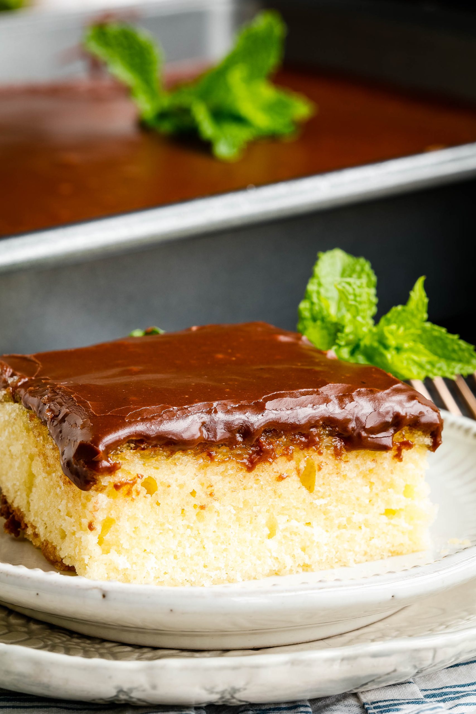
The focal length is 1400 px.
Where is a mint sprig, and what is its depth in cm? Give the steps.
Position in the image: (215, 92)
Edge pixels: (84, 45), (313, 109)
Span in pixels = sqrt((313 - 84)**2 + (109 - 45)**2) = 238 px
Real span ~ 6.8 cm
Distance from the camera = focal length * real span / span in pixels = 1400 * 6.8 / 238 = 40.0 cm
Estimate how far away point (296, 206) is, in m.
0.329
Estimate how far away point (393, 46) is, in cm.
46.4
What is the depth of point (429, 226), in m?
0.362
